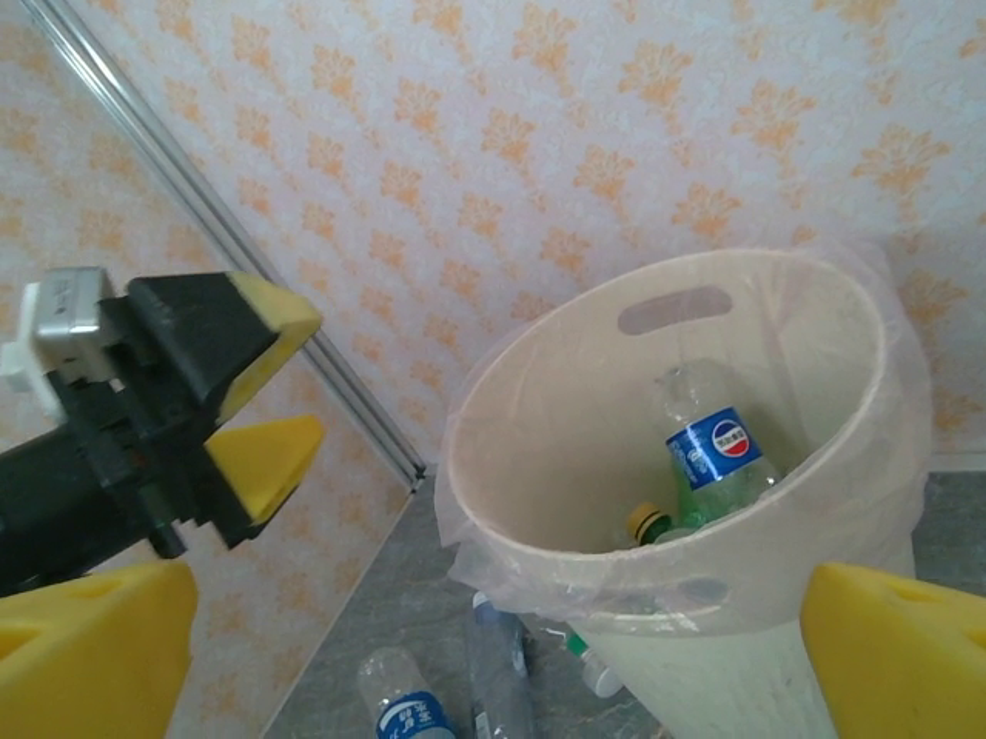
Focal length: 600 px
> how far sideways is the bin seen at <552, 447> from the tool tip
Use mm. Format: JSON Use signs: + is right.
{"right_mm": 42}
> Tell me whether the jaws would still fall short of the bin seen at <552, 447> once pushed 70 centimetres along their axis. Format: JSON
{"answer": false}
